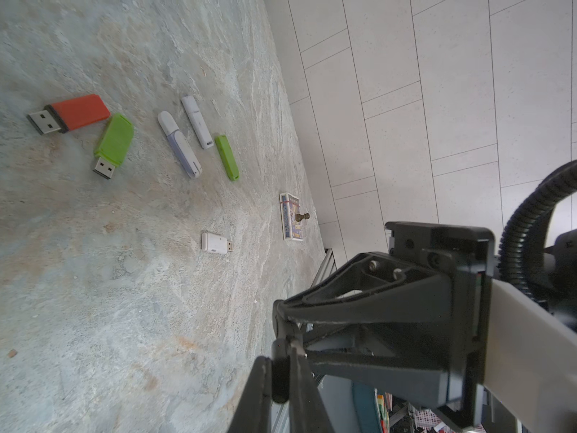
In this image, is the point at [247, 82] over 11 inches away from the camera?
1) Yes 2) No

1)

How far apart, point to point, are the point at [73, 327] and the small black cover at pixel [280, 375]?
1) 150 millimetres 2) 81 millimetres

1)

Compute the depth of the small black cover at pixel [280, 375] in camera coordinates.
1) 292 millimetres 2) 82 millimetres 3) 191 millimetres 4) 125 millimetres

2)

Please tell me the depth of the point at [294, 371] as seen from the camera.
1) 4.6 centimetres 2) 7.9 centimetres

2)

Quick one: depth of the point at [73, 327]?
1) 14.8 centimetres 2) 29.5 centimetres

1)

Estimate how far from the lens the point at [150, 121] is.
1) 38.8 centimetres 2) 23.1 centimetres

2)

